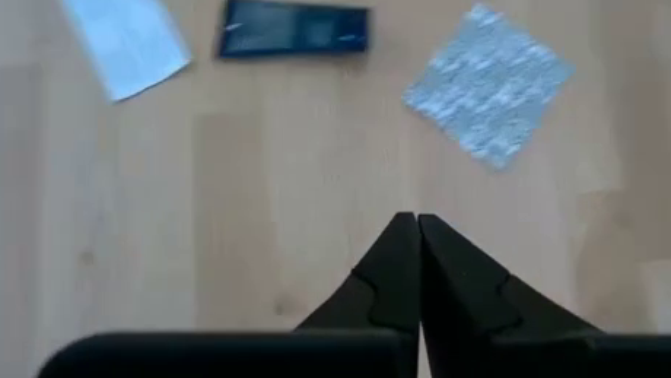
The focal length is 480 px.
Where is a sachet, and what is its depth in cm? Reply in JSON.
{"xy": [126, 27], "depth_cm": 31.4}
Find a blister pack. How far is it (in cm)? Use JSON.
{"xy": [489, 82], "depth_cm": 32.4}
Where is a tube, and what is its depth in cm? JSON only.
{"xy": [292, 29], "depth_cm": 30.3}
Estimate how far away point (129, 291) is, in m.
0.28
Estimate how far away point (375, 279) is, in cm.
7.2
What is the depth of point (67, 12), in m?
0.31
